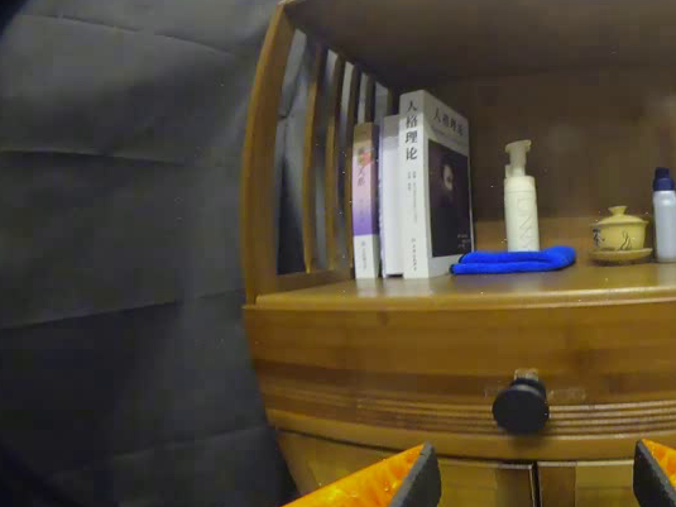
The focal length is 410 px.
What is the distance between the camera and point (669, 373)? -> 20.0 centimeters
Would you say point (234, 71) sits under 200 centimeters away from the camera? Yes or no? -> Yes
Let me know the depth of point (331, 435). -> 36.6 centimeters
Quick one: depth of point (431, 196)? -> 50.0 centimeters
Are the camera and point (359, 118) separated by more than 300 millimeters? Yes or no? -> Yes
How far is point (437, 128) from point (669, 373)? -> 44.2 centimeters
